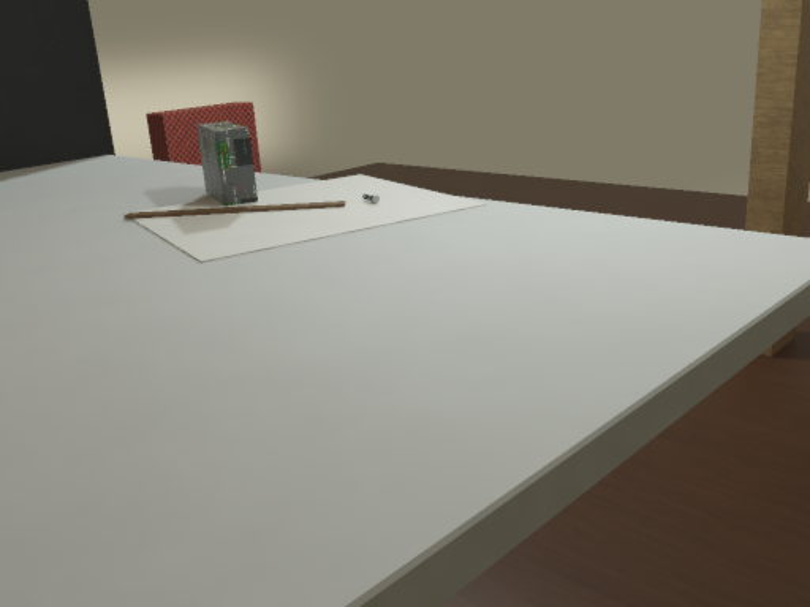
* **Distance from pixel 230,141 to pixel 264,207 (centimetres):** 9
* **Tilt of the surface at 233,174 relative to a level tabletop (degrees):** 90
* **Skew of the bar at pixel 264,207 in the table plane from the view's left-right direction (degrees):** 2
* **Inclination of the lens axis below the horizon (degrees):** 19
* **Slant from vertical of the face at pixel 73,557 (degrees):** 90
